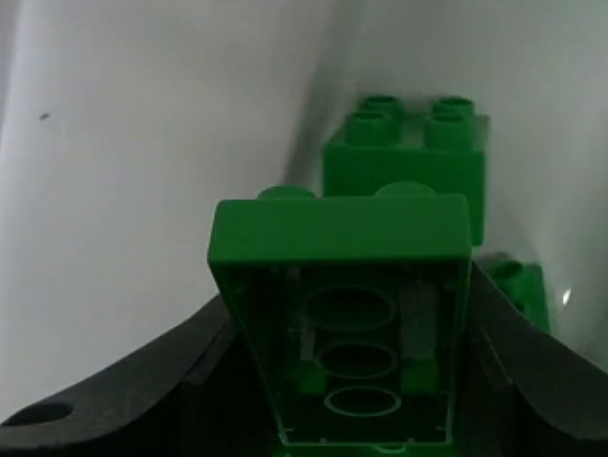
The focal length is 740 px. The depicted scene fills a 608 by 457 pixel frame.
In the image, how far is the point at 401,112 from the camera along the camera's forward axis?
157mm

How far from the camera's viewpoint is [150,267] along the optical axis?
20.0cm

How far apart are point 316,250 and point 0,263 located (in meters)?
0.15

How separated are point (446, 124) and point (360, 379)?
54 millimetres

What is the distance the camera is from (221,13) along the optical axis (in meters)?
0.17

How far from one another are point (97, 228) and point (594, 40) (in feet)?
0.43

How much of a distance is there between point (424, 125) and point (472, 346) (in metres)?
0.06

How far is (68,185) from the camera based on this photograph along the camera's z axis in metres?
0.20

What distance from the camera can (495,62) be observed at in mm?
158

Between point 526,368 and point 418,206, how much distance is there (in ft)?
0.08

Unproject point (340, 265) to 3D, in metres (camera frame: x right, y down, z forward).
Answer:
(0.005, 0.005, 0.096)

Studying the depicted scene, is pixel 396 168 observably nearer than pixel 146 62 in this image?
Yes

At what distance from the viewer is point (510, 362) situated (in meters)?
0.09

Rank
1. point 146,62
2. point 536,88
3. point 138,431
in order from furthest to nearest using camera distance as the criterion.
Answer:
point 146,62 → point 536,88 → point 138,431

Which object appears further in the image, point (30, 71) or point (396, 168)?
point (30, 71)

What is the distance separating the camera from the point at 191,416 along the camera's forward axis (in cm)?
7.5

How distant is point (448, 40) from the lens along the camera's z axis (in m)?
0.16

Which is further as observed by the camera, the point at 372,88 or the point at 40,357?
the point at 40,357

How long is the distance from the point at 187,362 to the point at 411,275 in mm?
30

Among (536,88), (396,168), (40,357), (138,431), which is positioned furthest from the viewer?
(40,357)

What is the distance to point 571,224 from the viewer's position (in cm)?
16.8

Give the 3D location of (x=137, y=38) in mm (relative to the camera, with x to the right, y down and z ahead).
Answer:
(-39, -45, 177)

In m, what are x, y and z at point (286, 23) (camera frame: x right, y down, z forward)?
(-0.004, -0.047, 0.167)
